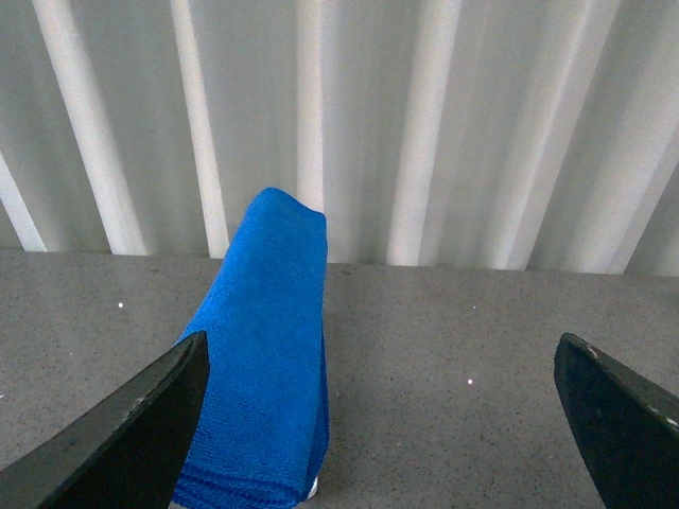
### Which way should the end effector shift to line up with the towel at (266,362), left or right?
left

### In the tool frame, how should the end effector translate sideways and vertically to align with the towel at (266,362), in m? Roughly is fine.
0.06 to the left / 0.14 down

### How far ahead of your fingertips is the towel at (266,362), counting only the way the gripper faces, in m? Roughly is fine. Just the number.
0.15

